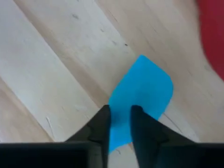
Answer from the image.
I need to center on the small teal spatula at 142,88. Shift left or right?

Right

